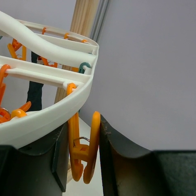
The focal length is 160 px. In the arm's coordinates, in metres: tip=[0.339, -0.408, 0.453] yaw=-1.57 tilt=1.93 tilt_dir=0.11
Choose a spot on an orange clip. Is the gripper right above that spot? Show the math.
Orange clip: at (86, 147)
Going straight down, the gripper lands at: (83, 118)
Gap right in the picture ≈ 0.005 m
Gap up in the picture ≈ -0.026 m
Picture right, in the arm's axes = (cos(yaw), sin(yaw)) = (cos(-1.57), sin(-1.57)) = (0.001, -1.000)
Picture up, in the arm's axes = (-sin(yaw), cos(yaw)) = (1.000, 0.001)
Move = gap right × picture right + gap up × picture up = 0.005 × (0.001, -1.000) + (-0.026) × (1.000, 0.001) = (-0.026, -0.005) m
Goal = tip + move = (0.339, -0.408) + (-0.026, -0.005) = (0.313, -0.413) m
Length of the move = √((-0.026)² + (-0.005)²) = 0.026 m
Lined up (within 0.02 m)? 0.026 ≥ 0.02, so no
